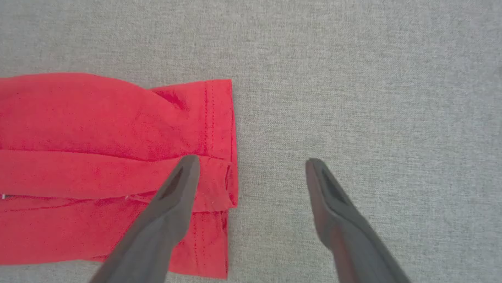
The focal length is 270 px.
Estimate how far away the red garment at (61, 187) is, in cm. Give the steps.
Actual span ≈ 12.8 cm
Edge pixels: (58, 261), (66, 73)
Apparent span = √((66 - 58)² + (261 - 73)²) = 188 px
Depth = focal length · actual span / apparent span = 270 · 12.8 / 188 = 18.4 cm
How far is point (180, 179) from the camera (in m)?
0.094
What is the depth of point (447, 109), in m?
0.174
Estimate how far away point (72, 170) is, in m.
0.169
